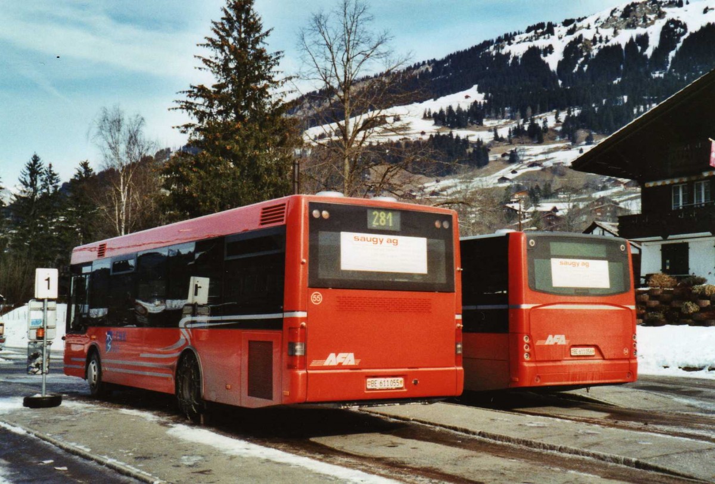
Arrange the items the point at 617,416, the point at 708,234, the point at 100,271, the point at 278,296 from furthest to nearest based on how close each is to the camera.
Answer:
1. the point at 708,234
2. the point at 100,271
3. the point at 617,416
4. the point at 278,296

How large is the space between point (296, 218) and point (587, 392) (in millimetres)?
7232

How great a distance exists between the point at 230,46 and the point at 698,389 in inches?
1436

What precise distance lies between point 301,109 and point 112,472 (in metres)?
32.4

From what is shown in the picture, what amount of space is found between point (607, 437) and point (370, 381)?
2.75m

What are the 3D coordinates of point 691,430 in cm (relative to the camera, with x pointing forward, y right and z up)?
(967, 412, -232)

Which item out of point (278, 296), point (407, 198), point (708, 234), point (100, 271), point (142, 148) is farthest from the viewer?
point (142, 148)

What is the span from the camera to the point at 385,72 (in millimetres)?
32375

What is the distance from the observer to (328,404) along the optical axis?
348 inches

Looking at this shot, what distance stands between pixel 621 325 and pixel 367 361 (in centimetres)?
512

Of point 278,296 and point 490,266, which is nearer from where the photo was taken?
point 278,296

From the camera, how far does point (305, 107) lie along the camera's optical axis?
37062mm

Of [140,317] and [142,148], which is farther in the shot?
[142,148]

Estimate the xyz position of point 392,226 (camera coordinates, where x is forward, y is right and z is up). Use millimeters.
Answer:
(9609, 434, 186)

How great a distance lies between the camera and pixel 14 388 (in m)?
15.8

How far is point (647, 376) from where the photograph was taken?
60.0 feet

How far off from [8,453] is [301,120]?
110 feet

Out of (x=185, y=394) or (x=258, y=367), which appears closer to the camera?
(x=258, y=367)

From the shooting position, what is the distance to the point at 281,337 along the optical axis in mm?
8836

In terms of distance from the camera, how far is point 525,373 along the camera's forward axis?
11391 millimetres

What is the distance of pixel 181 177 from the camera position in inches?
1626

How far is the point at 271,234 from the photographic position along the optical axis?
9.25 meters

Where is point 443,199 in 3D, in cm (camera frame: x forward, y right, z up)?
(3247, 354, 174)
